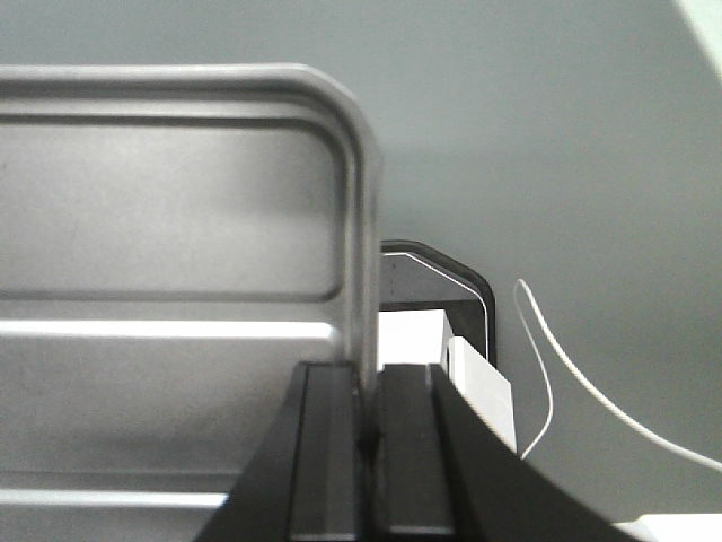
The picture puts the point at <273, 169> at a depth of 4.9 inches.
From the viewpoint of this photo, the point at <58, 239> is 5.3 inches away.
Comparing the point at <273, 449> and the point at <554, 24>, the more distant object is the point at <554, 24>.
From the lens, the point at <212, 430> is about 5.6 inches away.
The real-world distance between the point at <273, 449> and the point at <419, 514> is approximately 1.0 inches.
